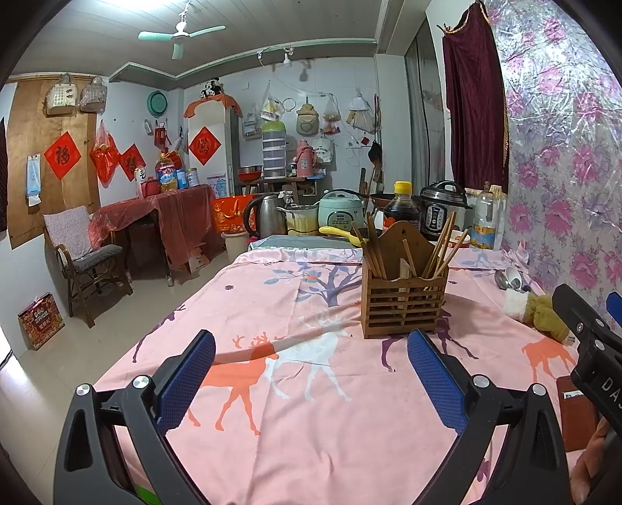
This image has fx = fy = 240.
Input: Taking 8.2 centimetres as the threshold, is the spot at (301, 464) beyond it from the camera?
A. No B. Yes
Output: B. Yes
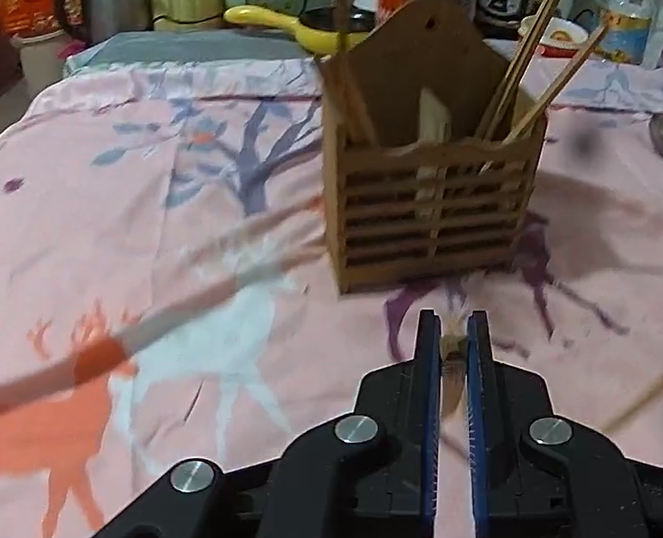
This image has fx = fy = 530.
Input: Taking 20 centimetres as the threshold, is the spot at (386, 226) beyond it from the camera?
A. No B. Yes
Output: B. Yes
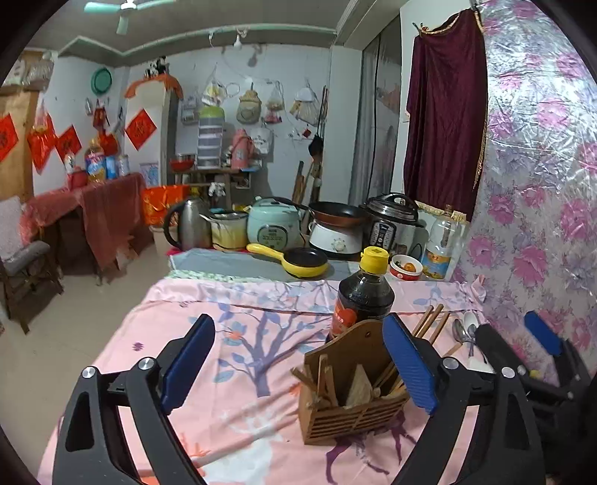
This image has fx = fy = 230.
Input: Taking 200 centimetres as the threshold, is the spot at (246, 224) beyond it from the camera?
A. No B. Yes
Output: A. No
